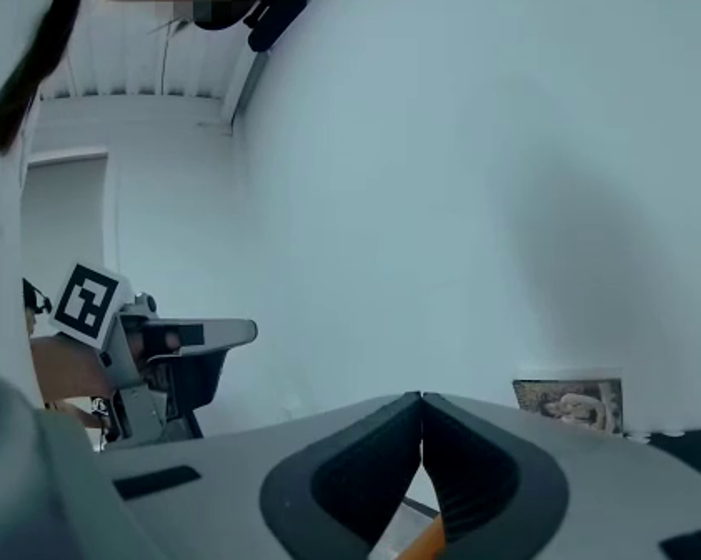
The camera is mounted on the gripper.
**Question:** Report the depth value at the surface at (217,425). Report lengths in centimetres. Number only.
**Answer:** 167

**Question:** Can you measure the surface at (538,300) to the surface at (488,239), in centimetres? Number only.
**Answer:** 16

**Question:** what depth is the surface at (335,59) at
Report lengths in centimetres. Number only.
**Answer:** 84

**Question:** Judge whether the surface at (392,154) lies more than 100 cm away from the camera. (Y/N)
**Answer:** N.

